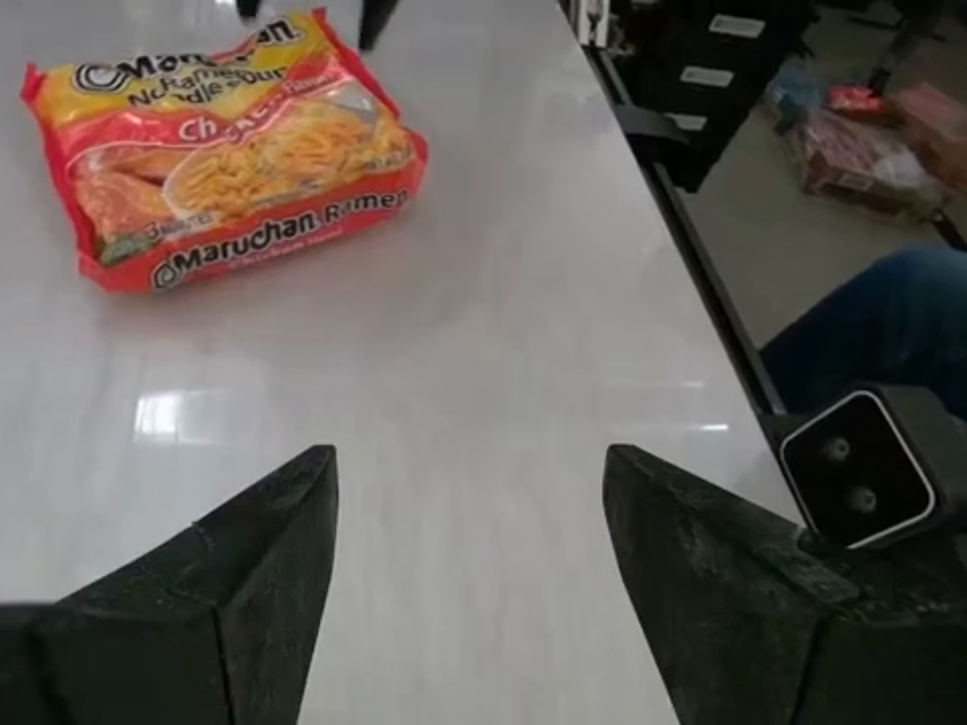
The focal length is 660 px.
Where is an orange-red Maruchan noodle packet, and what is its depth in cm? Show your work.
Position in the image: (236, 154)
Opposite edges: (58, 188), (383, 94)
Size in the image = √((383 − 58)² + (188 − 94)²) = 338 px
Physical size ≈ 12.6 cm
Distance from the camera = focal length × physical size / size in the image = 660 × 12.6 / 338 = 24.6 cm
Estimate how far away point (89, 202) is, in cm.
21.5
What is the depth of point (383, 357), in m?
0.233
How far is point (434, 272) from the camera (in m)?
0.260
